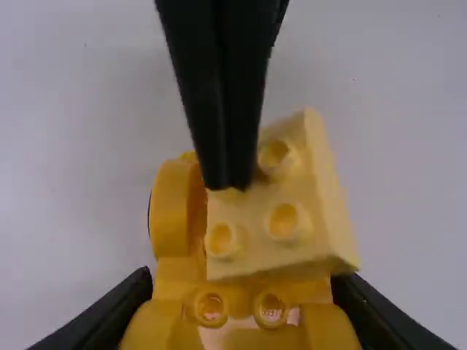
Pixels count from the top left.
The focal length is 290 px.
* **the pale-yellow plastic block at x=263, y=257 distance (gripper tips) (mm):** 35
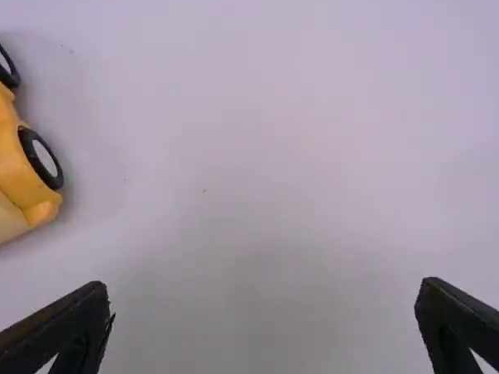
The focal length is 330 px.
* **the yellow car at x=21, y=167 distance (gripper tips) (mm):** 97
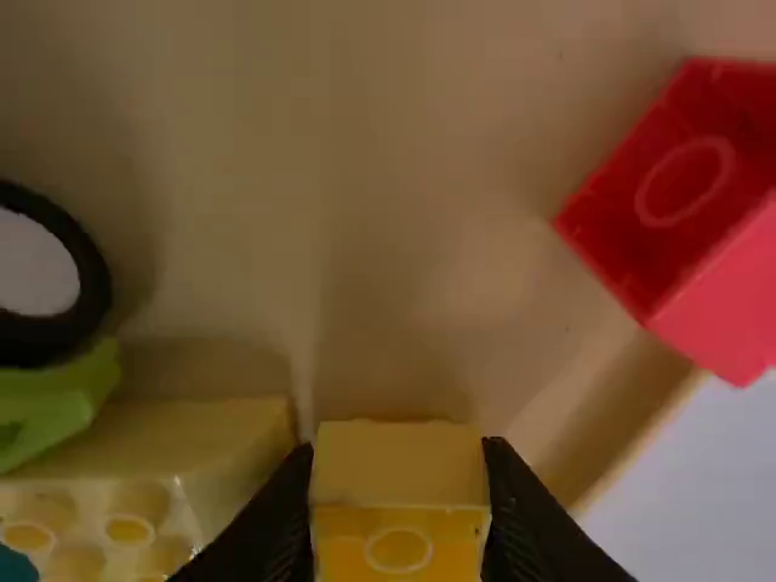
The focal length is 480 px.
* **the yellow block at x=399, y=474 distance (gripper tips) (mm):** 18
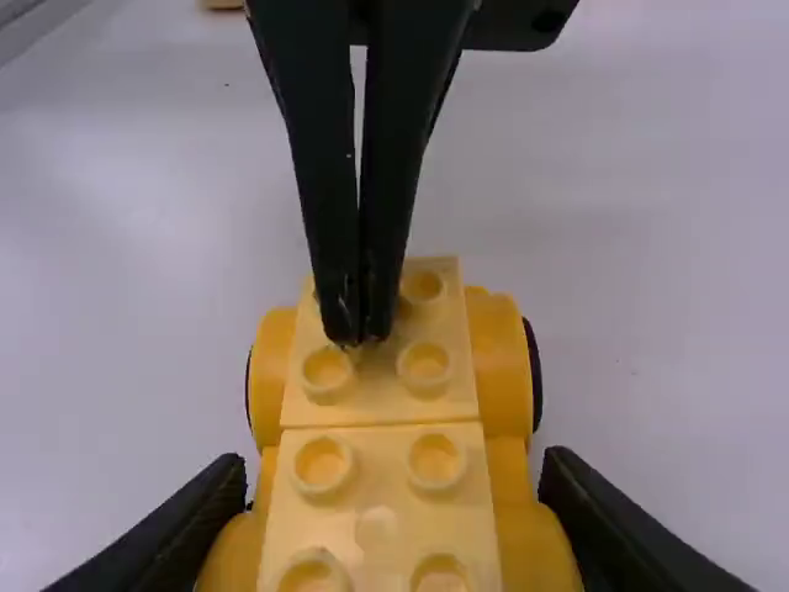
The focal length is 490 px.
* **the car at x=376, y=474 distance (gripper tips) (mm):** 24
